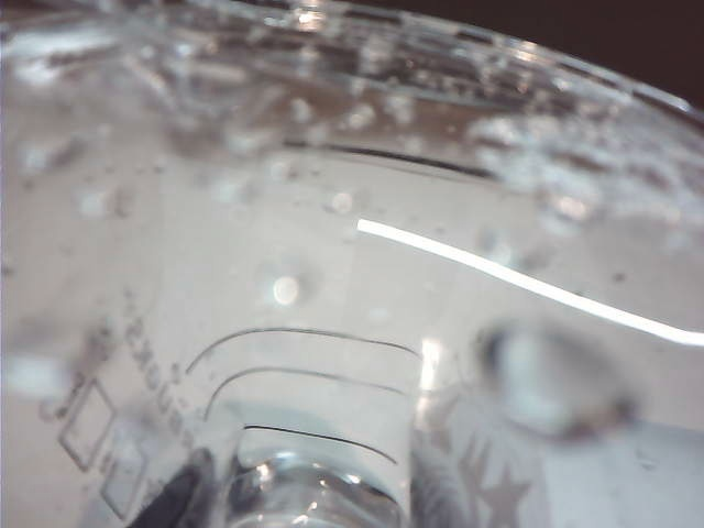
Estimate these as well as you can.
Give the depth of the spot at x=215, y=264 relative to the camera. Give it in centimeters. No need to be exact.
27 centimeters.
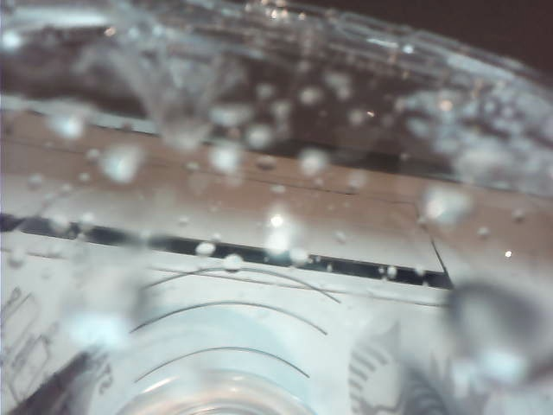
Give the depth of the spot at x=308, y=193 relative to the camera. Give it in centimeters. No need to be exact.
31 centimeters.
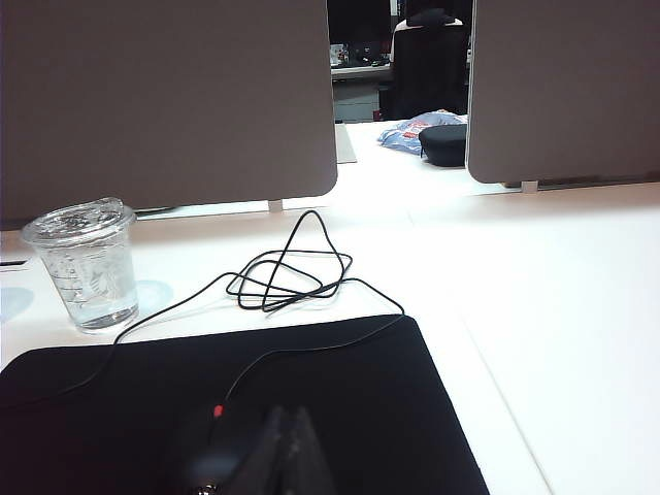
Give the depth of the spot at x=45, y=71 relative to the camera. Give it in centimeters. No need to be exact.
63 centimeters.
